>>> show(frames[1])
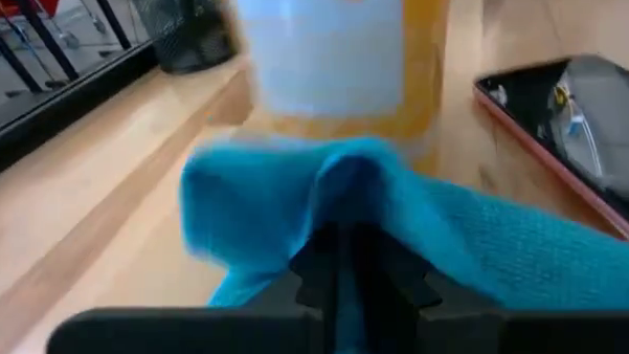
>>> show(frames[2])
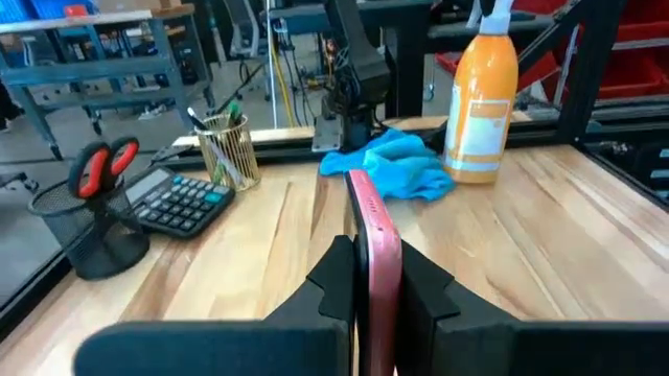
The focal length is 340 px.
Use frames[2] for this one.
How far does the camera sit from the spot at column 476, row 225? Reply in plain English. The camera is 436 mm from the spot at column 476, row 225.
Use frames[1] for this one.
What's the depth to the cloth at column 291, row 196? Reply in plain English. It's roughly 103 mm from the lens.
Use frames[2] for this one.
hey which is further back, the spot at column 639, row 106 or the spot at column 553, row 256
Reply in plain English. The spot at column 639, row 106, by depth.
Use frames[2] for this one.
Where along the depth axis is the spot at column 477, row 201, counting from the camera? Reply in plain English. Roughly 483 mm.
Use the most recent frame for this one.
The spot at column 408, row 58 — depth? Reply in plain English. 986 mm from the camera.
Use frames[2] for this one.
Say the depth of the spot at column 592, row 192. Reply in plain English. I'd estimate 473 mm.
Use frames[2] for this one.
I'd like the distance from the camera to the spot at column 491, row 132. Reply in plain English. 474 mm or so.
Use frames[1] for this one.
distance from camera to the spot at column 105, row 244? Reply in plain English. Approximately 164 mm.
